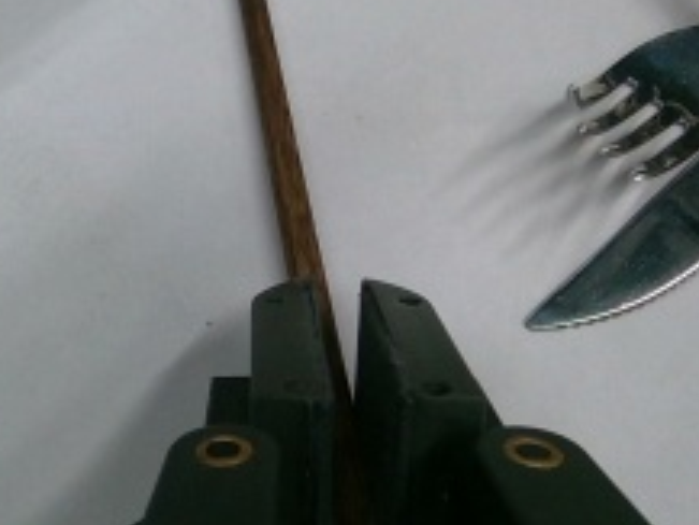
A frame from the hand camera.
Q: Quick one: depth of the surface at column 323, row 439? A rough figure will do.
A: 7 cm.
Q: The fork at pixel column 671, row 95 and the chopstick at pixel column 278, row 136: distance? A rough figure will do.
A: 8 cm.
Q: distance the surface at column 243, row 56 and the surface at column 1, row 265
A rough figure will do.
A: 6 cm.
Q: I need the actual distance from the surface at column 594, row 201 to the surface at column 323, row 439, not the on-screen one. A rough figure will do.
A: 9 cm.
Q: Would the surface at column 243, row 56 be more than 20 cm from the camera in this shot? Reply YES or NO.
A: NO.
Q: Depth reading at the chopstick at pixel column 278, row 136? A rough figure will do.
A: 13 cm.
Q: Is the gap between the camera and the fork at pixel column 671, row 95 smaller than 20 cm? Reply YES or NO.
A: YES.
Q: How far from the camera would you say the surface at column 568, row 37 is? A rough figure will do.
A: 16 cm.
